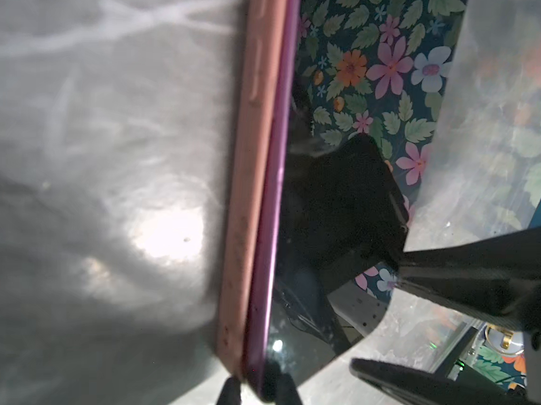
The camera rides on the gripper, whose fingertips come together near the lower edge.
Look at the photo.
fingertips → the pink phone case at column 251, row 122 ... 2.9 in.
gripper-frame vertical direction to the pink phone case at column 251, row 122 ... Up.
